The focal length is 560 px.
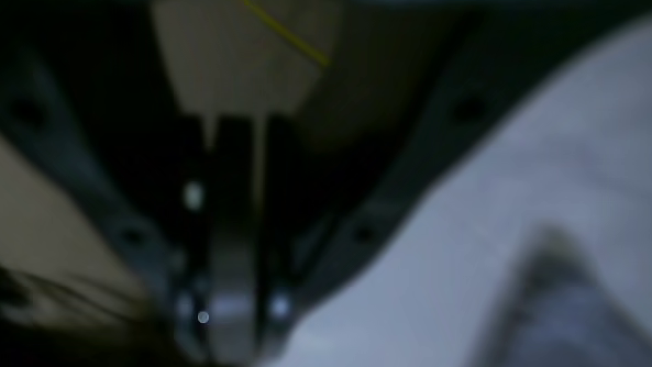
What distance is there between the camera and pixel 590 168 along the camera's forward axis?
313 millimetres

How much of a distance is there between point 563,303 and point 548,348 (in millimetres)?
24

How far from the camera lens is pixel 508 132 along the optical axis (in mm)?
290

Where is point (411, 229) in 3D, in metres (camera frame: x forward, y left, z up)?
(0.252, -0.038, -0.020)

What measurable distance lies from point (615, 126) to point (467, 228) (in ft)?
0.356

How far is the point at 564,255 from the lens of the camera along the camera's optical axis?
0.963 ft

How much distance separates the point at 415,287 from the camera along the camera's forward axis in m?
0.248

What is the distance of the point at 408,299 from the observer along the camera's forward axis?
0.803ft

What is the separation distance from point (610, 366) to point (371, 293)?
137 millimetres

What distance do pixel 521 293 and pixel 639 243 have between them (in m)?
0.082

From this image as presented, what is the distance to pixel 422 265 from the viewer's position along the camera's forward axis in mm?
252

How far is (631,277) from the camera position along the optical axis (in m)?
0.313

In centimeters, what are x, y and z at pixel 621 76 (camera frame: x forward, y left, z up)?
(33.5, -14.8, 5.2)

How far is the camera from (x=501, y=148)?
0.287m

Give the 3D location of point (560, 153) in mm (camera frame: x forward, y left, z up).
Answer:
(304, -112, 12)

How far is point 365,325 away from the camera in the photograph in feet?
0.758
